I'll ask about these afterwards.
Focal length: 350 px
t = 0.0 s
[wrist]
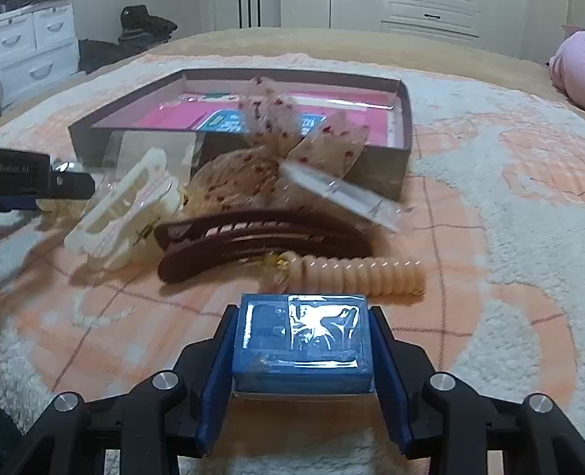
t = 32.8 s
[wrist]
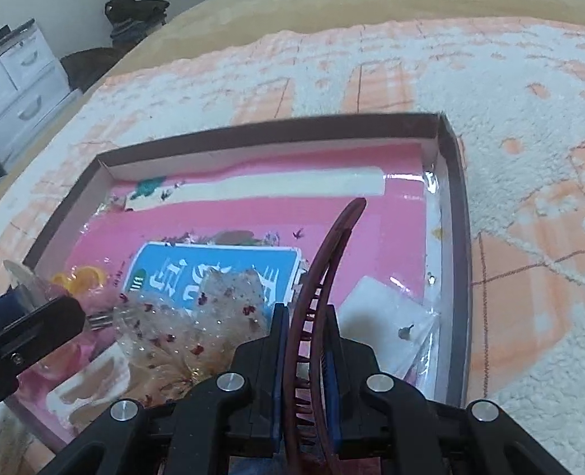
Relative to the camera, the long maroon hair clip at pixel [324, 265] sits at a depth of 10.8 cm.
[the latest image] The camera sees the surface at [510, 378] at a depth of 11.4 cm.
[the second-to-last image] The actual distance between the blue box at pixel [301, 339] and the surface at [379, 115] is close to 33.6 cm.
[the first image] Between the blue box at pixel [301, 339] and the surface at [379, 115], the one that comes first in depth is the blue box at pixel [301, 339].
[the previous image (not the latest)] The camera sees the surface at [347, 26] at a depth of 230.3 cm.
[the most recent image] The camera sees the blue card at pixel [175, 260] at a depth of 21.6 cm.
